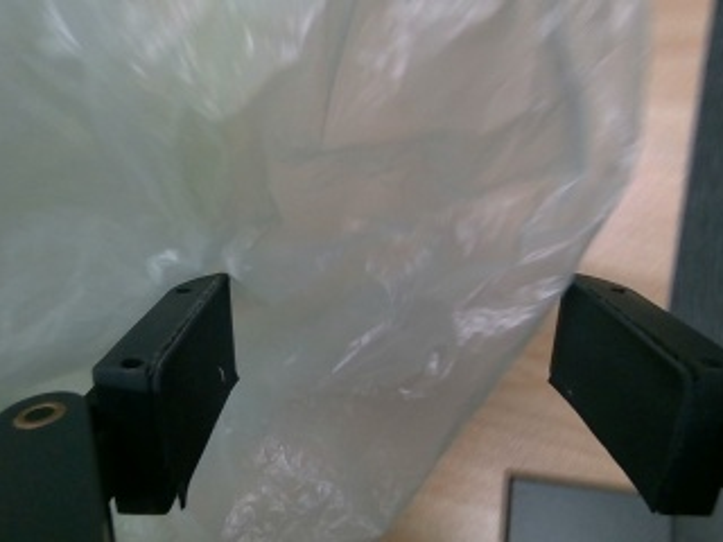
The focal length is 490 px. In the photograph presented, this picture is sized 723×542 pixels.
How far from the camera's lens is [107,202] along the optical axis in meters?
0.165

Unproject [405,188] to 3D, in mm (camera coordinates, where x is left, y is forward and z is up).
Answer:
(-13, 152, 25)

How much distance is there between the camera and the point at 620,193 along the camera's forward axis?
0.472ft

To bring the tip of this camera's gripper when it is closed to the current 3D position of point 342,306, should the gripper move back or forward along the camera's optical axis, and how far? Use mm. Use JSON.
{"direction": "forward", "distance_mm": 33}

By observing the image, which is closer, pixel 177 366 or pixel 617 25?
pixel 177 366

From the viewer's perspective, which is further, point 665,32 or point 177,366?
point 665,32

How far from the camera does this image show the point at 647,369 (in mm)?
76

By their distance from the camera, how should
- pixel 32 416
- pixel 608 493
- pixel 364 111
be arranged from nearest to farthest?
pixel 32 416, pixel 608 493, pixel 364 111

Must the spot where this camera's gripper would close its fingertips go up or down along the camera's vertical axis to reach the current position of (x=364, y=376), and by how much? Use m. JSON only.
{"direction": "down", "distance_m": 0.023}

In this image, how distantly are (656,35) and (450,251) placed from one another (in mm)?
93

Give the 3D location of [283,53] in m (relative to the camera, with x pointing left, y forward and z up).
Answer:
(0.026, 0.164, 0.073)

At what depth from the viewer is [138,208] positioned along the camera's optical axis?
0.164 meters

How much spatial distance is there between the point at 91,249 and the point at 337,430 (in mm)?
102

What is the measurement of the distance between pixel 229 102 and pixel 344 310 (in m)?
0.081

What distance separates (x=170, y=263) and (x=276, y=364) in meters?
0.052

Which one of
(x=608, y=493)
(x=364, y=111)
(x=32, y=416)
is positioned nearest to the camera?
(x=32, y=416)

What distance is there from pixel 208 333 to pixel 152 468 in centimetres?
2.6

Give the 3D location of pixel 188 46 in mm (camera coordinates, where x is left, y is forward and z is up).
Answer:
(60, 168, 78)

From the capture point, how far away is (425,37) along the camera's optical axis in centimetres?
15.9

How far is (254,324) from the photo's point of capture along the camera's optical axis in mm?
147

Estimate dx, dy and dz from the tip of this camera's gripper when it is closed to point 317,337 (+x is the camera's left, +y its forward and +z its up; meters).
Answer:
(0.019, 0.031, -0.013)

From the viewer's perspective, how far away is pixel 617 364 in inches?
3.28

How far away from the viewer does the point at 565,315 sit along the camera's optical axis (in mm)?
103

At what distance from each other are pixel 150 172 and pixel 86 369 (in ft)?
0.224

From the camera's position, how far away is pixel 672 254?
0.476ft

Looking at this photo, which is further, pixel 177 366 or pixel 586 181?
pixel 586 181

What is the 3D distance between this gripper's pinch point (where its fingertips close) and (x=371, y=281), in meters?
0.034
